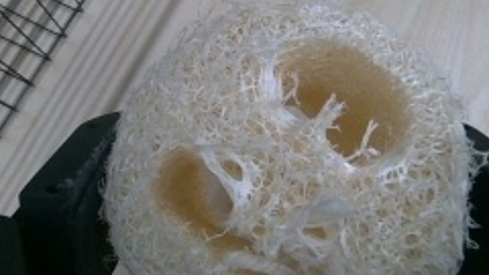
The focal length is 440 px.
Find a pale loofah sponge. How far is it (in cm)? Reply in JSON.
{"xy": [294, 163], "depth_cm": 6.9}
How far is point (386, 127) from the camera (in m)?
0.074
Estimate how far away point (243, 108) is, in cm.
7.1
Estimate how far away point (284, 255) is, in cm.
6.6
